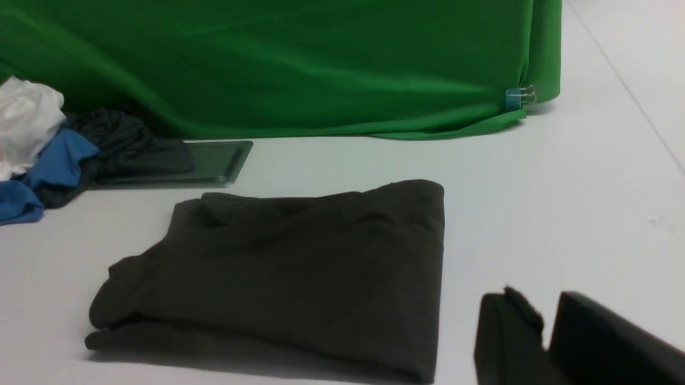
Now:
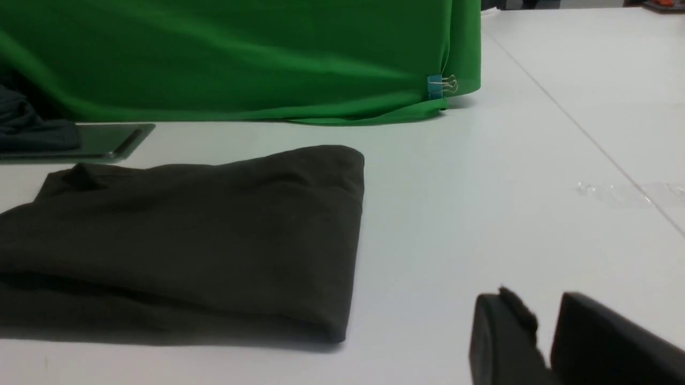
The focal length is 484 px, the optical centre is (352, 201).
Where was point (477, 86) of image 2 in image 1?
[556, 94]
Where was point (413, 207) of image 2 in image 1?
[491, 241]
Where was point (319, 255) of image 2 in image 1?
[409, 304]
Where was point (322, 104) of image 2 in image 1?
[402, 117]
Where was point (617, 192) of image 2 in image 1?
out of view
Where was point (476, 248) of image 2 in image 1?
[550, 291]
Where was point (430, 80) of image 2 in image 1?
[508, 93]
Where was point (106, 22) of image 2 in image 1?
[207, 55]
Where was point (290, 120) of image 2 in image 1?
[372, 135]
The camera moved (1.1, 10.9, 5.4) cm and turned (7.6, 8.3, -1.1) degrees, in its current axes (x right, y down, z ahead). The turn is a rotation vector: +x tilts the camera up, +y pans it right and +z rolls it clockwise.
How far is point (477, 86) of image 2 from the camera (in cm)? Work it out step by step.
In image 1: (556, 94)
Lens distortion: small
Without the rotation = (556, 94) rotated by (-7.6, -8.3, 1.1) degrees = (476, 166)
Disparity in y = 166 - 86 = 80 px
Pixels from centre = 166 - 201 = -35 px
Depth = (focal length * move down - pixels from centre * move ahead) / disparity = (484 * 10.9 - (-35) * 5.4) / 80 = (5275.6 - (-189)) / 80 = 5464.6 / 80 = 68.3 cm
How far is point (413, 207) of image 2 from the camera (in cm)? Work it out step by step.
In image 1: (491, 241)
Lens distortion: small
Without the rotation = (491, 241) rotated by (-7.6, -8.3, 1.1) degrees = (418, 307)
Disparity in y = 307 - 207 = 100 px
Pixels from centre = 307 - 201 = 106 px
Depth = (focal length * move down - pixels from centre * move ahead) / disparity = (484 * 10.9 - 106 * 5.4) / 100 = (5275.6 - 572.4) / 100 = 4703.2 / 100 = 47.0 cm
